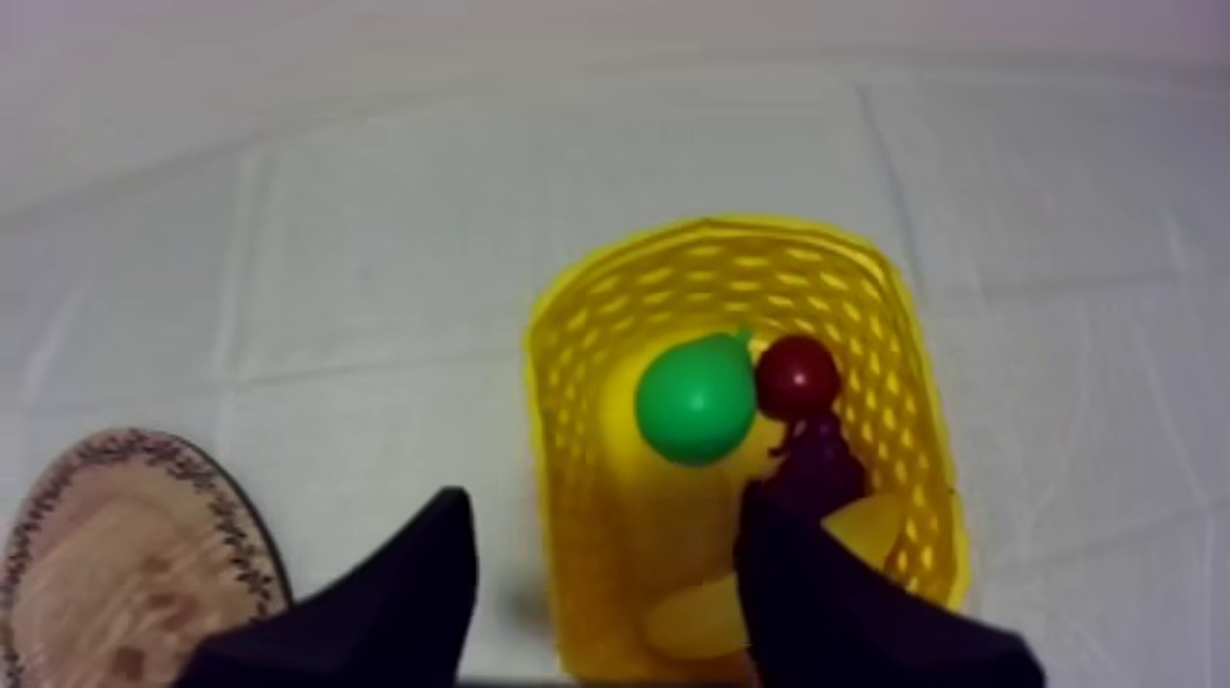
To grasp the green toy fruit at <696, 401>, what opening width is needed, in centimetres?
5.8
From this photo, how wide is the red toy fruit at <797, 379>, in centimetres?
4.3
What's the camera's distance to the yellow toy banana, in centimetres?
33.0
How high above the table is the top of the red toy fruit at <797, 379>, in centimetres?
4.2
